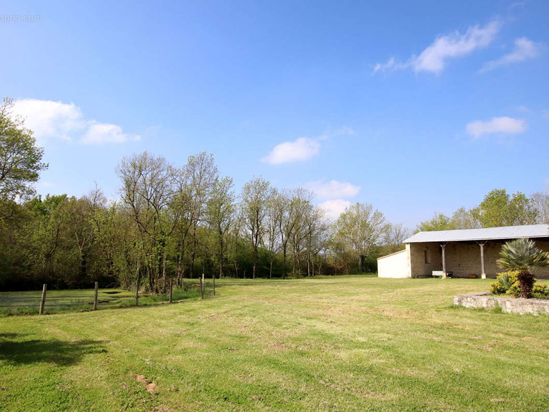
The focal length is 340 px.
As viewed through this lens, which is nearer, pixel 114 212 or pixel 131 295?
pixel 131 295

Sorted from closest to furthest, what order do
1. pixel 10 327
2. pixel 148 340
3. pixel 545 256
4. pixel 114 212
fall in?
pixel 148 340, pixel 10 327, pixel 545 256, pixel 114 212

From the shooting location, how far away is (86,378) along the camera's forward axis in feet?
15.4

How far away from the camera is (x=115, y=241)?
21072 mm

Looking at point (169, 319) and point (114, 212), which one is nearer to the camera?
point (169, 319)

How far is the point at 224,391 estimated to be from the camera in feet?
14.1

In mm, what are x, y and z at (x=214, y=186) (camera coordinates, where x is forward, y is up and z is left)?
(28098, 1640, 5120)

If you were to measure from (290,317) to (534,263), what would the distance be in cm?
763

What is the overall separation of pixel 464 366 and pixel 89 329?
27.7ft

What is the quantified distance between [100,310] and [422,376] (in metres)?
11.8

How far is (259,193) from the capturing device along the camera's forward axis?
4168cm

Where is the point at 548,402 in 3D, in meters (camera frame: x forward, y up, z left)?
(4.13, -2.34, -3.26)

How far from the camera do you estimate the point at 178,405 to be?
388 centimetres

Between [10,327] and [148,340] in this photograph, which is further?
[10,327]

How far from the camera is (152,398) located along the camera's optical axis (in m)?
4.07

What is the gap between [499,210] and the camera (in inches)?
1662

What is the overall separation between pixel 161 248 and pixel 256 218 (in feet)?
78.2

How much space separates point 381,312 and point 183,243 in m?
16.9

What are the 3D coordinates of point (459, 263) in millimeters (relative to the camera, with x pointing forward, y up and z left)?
(31344, -5245, -16819)

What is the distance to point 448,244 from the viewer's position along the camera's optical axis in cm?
3205

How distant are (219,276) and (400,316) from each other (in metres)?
32.5

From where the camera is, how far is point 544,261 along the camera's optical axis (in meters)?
10.8

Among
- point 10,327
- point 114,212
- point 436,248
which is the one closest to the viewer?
point 10,327
